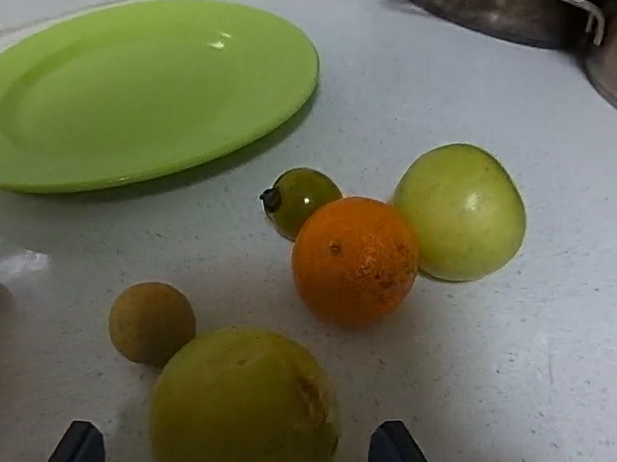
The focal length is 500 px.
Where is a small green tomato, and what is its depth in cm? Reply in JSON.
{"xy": [304, 196], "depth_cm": 17.8}
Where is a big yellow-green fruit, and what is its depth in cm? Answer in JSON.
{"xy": [244, 417], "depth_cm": 10.7}
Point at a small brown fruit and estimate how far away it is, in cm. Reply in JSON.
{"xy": [151, 322], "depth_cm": 15.1}
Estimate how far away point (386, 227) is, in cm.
14.8
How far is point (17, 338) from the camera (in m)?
0.172
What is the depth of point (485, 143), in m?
0.234
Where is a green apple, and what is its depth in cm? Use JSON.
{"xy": [462, 212], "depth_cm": 14.9}
